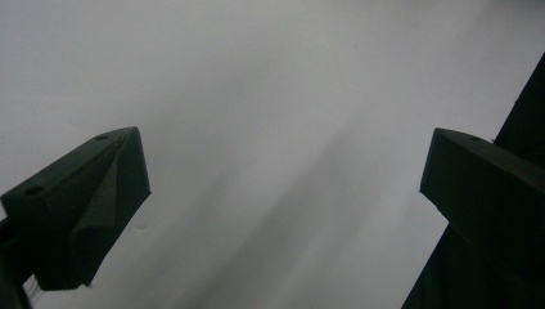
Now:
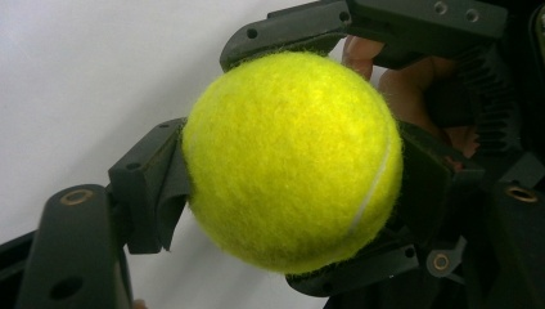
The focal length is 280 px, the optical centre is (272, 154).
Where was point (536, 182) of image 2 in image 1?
out of view
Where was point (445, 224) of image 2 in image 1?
moved
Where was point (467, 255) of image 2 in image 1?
on the gripper
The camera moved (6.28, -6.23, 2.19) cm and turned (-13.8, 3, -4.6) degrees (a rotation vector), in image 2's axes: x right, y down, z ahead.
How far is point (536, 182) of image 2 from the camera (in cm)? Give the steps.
Same point in image 1: out of view, so can't triangulate
Depth by eye: about 12.0 cm
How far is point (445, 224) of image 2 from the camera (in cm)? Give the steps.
Same point in image 1: it moved, so can't triangulate
Depth by eye: about 8.0 cm
